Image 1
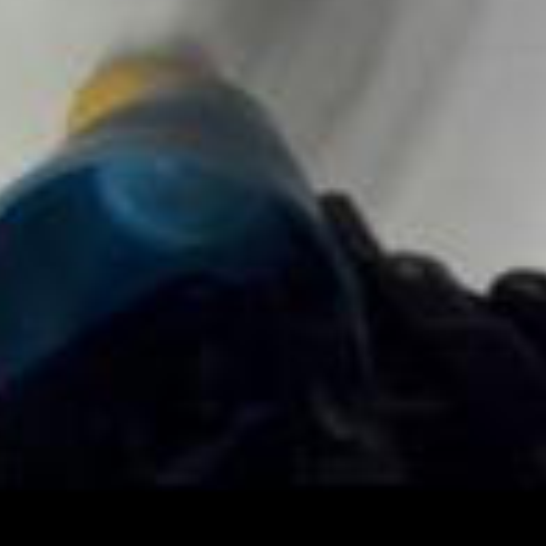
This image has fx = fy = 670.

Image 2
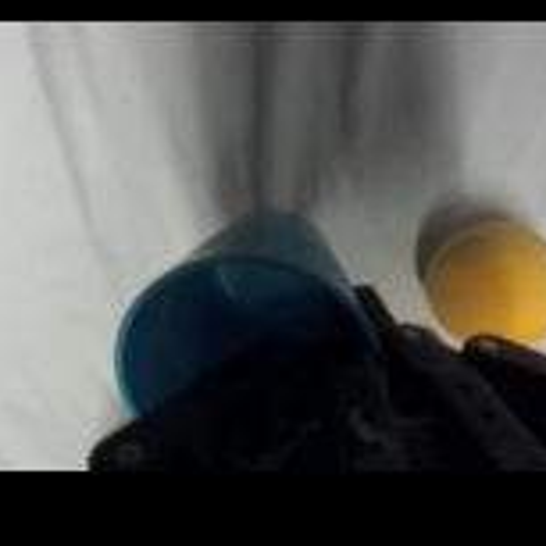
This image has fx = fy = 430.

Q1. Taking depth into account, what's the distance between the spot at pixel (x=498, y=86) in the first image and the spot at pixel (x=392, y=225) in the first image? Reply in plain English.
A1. Roughly 8.8 cm in a straight line.

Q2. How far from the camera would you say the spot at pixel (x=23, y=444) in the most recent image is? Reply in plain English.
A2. I'd estimate 31.3 cm.

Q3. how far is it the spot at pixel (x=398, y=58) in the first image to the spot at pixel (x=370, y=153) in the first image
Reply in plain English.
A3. It's about 5.0 cm.

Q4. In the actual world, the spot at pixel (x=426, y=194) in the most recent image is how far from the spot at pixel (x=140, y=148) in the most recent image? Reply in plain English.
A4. Best guess: 16.1 cm.

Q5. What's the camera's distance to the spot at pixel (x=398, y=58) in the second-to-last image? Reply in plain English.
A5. The spot at pixel (x=398, y=58) in the second-to-last image sits about 32.7 cm away.

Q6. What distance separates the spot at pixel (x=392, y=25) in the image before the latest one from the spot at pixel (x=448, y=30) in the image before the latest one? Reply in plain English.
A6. It comes to 2.7 cm.

